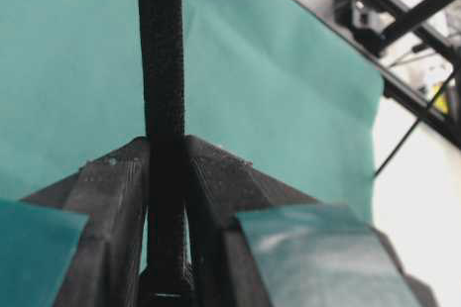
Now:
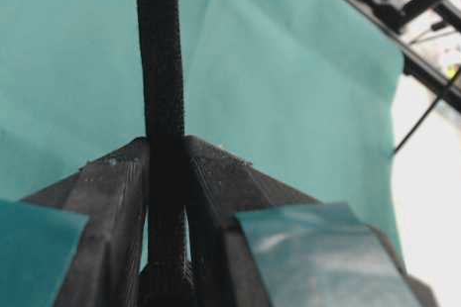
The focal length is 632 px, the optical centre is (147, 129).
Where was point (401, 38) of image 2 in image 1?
[380, 61]
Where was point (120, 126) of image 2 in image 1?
hidden
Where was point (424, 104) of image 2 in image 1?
[405, 126]
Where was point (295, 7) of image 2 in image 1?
[276, 33]
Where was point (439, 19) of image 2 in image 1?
[419, 41]
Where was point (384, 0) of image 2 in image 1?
[364, 24]
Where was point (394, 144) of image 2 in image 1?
[374, 167]
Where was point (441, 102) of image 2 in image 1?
[421, 124]
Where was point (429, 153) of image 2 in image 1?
[410, 175]
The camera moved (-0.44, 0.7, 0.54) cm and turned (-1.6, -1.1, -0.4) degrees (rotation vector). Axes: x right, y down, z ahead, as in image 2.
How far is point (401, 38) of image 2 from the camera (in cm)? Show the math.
Match in image 1: (380, 61)
Lens distortion: small
With the camera's turn undone = (380, 61) rotated by (1.6, 1.1, 0.4) degrees = (395, 44)
Disparity in x = 395 - 401 = -6 px, too small to triangulate
Depth ~ 73.7 cm
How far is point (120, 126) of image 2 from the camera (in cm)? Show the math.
Match in image 1: hidden, so can't triangulate
Depth ~ 41.1 cm
